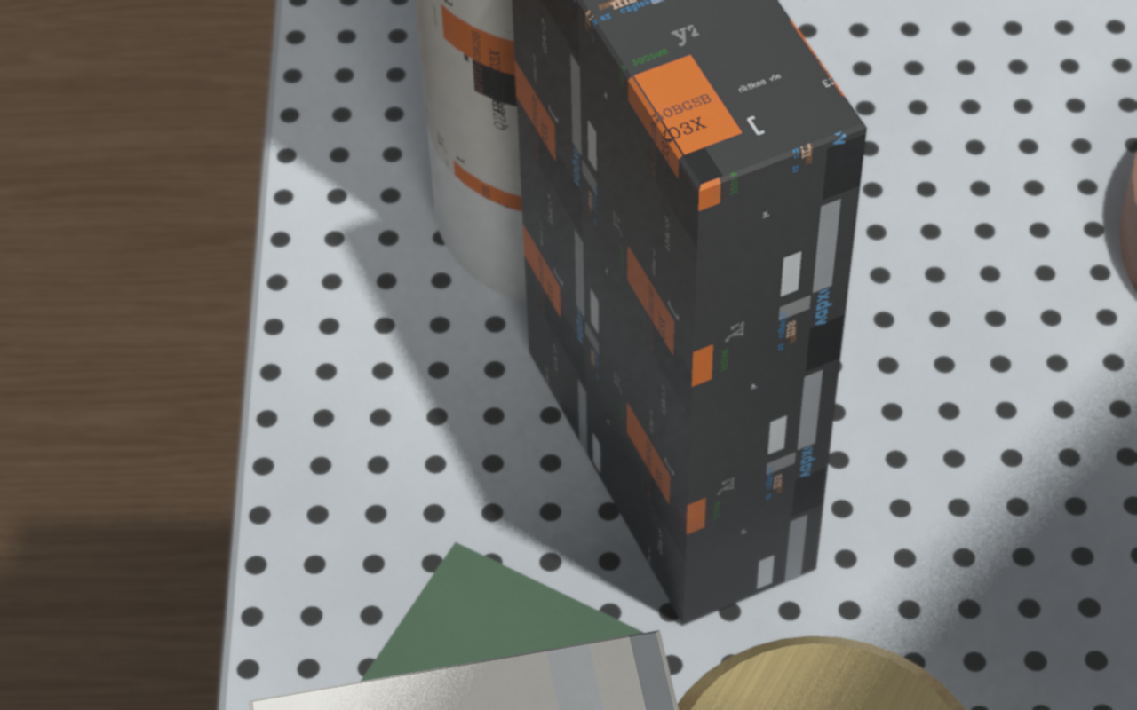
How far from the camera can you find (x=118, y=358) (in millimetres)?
1750

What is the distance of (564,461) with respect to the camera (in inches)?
27.56

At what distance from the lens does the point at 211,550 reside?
5.462 ft

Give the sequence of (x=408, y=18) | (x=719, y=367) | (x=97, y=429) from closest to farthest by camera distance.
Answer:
(x=719, y=367), (x=408, y=18), (x=97, y=429)

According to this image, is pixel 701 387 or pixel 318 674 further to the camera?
pixel 318 674

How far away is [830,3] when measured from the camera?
0.79 meters

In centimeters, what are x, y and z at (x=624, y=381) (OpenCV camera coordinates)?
(1.3, 0.6, 63.7)

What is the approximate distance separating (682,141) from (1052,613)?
198 millimetres

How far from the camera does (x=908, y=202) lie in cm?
74.8

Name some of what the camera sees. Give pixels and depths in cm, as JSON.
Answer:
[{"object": "box", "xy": [690, 272], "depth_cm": 55.5}]

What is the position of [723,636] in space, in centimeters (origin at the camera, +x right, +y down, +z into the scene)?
(3.9, 7.0, 66.9)

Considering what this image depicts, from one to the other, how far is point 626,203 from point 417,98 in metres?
0.20

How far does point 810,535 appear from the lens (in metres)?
0.66

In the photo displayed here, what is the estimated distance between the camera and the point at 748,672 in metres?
0.53

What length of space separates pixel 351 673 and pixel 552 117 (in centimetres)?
15.2

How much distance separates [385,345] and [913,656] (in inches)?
6.51

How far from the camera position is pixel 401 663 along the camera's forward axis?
62.5 cm

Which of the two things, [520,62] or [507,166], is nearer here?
[520,62]
